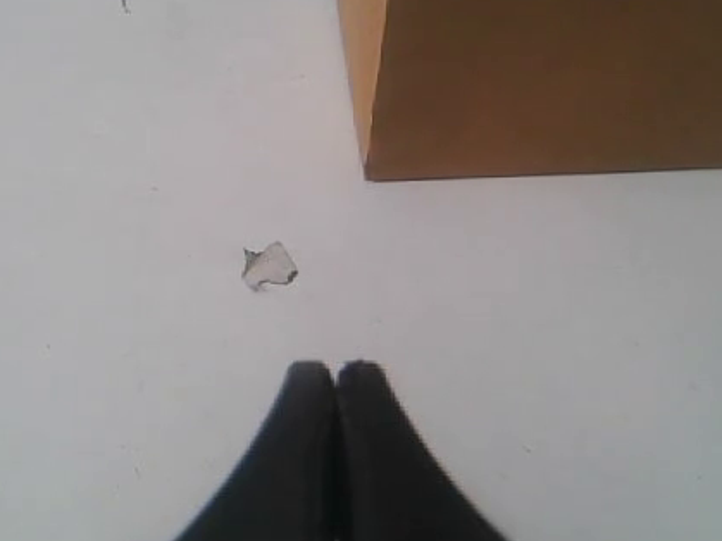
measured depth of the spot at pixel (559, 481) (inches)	11.0
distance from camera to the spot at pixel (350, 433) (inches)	3.8
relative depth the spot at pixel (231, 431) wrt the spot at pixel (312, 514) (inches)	8.0
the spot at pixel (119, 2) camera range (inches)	19.0
